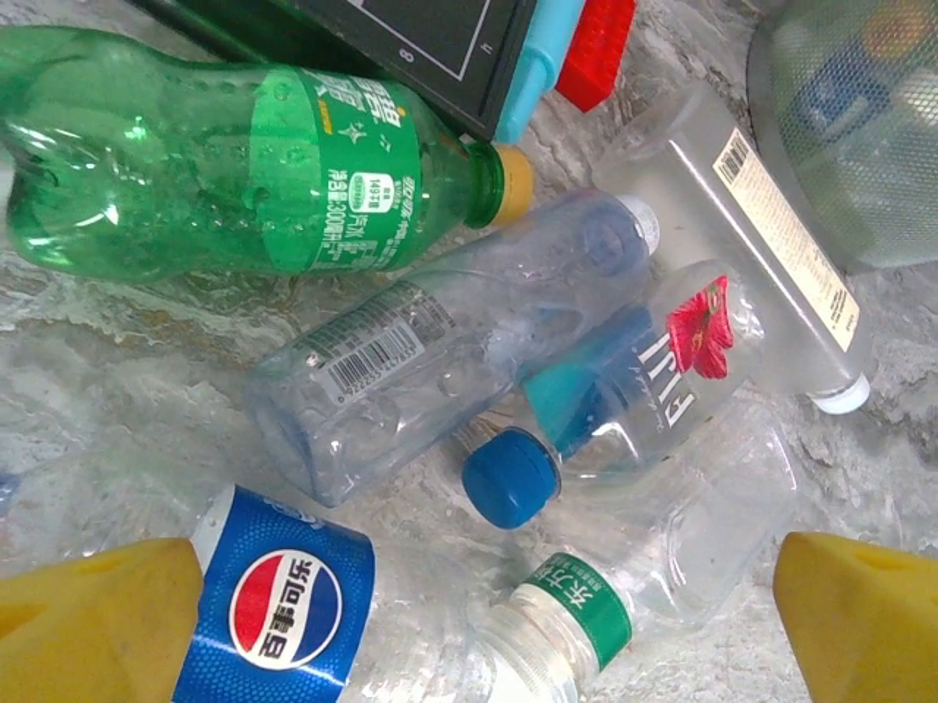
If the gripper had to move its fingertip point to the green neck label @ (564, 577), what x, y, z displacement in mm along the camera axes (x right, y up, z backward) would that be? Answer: 30, -45, -110
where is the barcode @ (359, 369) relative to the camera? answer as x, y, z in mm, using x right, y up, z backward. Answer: -32, -5, -157
